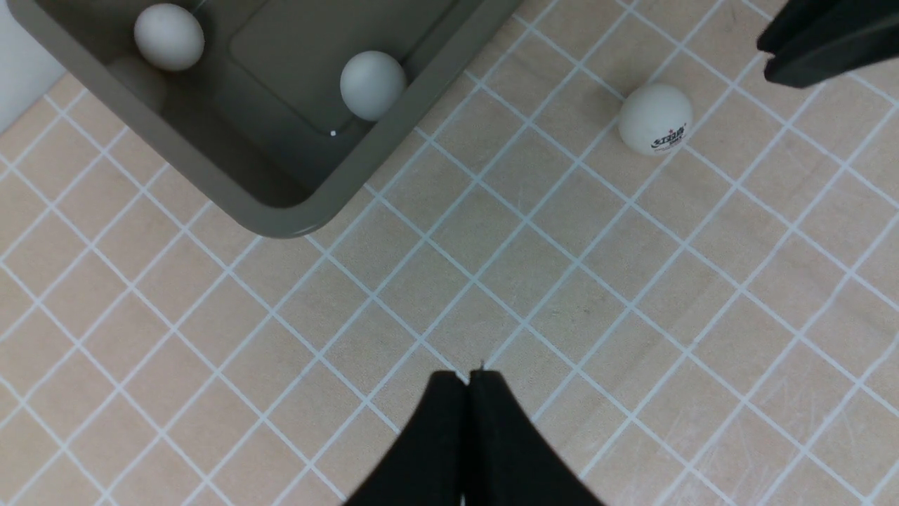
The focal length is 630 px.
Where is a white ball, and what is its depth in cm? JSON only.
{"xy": [657, 109], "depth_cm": 34.5}
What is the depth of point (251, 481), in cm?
37.0
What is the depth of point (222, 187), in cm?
30.6
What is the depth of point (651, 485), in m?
0.35
